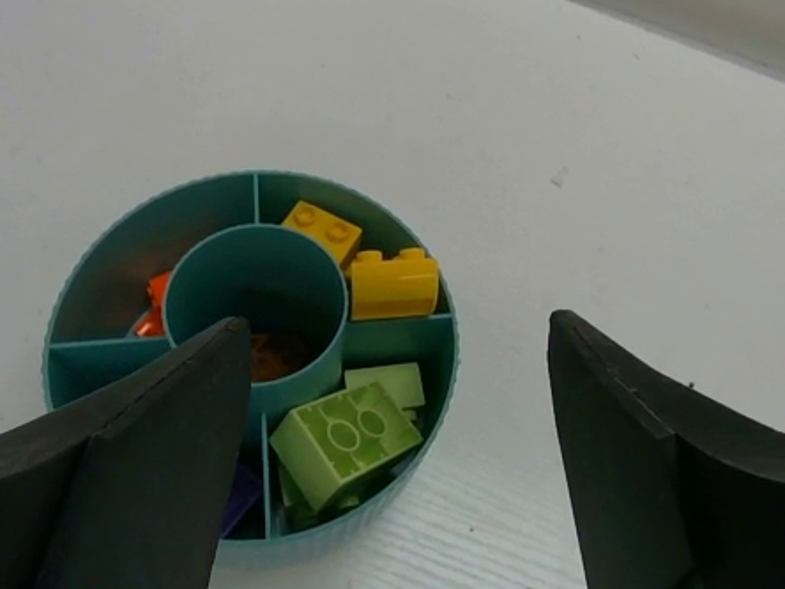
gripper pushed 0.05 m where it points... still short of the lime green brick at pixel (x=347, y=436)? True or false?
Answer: False
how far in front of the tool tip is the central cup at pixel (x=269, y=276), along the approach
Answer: 0.083 m
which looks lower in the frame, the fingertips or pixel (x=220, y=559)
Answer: Pixel (x=220, y=559)
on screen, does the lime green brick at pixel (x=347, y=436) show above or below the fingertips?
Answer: Below
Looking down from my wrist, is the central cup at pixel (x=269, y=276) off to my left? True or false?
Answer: True
